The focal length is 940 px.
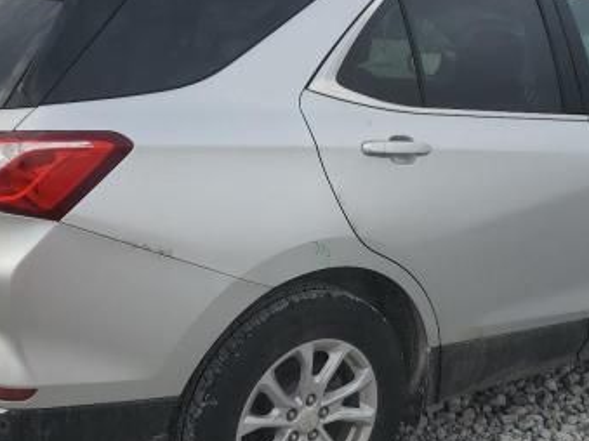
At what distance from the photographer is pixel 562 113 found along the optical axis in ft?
10.7

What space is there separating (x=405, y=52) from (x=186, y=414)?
127 cm

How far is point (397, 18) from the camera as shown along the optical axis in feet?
9.57

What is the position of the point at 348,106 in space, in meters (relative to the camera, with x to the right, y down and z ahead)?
(0.15, -0.33, 2.69)

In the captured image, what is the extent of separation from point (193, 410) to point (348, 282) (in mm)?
582

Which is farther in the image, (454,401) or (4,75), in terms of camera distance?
(454,401)

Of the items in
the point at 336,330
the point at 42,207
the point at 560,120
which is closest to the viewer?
the point at 42,207

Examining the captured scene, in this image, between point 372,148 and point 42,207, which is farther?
point 372,148

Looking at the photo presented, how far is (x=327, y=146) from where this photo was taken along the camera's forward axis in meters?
2.59

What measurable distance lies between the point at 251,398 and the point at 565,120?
1.51m

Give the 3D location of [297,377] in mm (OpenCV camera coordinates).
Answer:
(11, 451, 2712)

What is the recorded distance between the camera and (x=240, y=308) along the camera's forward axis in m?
2.47

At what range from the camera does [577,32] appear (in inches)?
134

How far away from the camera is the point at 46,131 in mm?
2267

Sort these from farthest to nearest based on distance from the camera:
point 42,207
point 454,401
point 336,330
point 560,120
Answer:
1. point 454,401
2. point 560,120
3. point 336,330
4. point 42,207

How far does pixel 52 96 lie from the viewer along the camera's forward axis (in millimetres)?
2329

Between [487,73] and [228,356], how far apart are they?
4.35 feet

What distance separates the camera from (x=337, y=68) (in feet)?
8.90

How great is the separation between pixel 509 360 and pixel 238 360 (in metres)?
1.13

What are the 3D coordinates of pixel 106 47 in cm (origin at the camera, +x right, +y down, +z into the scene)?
(-47, -44, 242)

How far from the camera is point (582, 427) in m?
3.67

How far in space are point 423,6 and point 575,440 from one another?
1759mm

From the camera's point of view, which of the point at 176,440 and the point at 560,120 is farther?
the point at 560,120
